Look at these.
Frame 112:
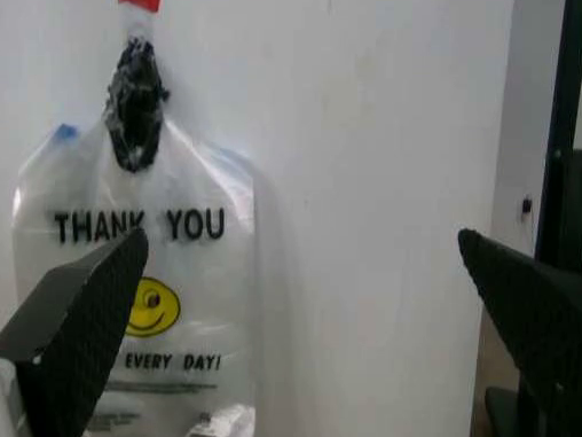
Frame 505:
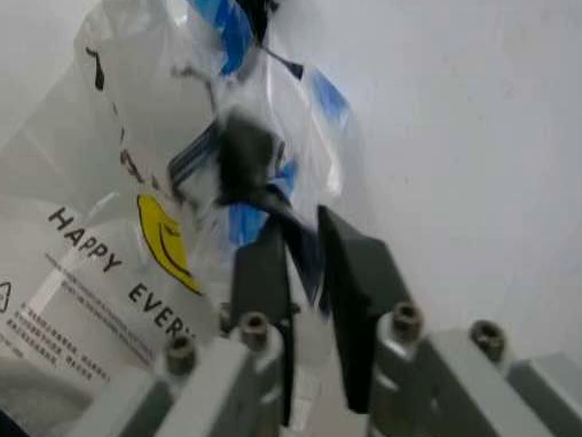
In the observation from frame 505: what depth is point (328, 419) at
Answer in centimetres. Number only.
50.7
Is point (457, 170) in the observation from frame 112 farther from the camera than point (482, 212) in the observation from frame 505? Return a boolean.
true
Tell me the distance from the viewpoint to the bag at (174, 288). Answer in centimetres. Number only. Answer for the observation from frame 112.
49.0
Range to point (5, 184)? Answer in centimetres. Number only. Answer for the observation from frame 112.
50.6
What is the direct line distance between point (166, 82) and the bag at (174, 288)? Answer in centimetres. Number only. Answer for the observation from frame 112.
21.3
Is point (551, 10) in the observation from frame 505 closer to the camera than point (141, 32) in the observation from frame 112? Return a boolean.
true
